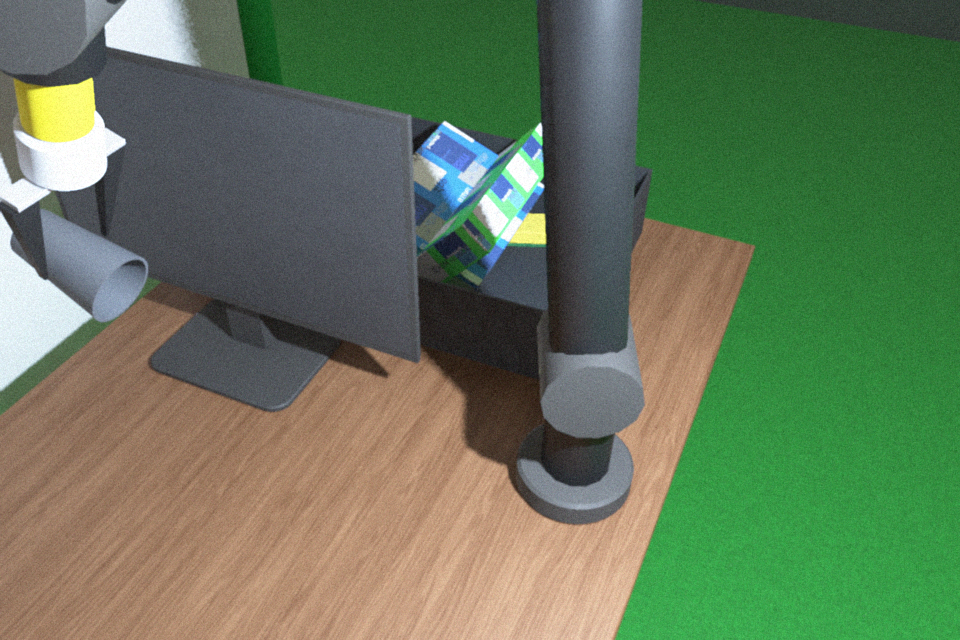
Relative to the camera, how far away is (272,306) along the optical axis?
110.5 centimetres

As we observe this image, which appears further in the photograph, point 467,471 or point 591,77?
point 467,471

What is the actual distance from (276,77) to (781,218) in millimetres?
1652

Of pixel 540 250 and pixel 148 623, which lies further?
pixel 540 250

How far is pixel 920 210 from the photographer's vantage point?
283.9 cm

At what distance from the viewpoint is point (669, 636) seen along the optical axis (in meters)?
1.676

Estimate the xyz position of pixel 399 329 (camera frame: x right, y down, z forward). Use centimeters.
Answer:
(-9.7, 1.1, 103.3)

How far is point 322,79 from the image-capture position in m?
3.504

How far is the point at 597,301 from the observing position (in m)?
0.807

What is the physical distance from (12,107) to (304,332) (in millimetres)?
515

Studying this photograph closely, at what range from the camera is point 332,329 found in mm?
1084

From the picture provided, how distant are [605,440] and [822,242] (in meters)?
2.016

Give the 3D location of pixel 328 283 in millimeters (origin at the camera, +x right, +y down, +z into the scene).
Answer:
(-182, -44, 1035)

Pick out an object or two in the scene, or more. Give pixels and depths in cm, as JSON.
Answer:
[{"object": "cup", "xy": [89, 267], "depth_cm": 80.0}, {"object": "monitor", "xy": [260, 221], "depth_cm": 101.7}]

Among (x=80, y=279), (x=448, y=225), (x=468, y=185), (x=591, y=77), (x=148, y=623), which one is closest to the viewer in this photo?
(x=591, y=77)

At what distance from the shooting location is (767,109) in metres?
3.368

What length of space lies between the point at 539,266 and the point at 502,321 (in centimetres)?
25.2

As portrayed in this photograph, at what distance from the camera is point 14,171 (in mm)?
1237
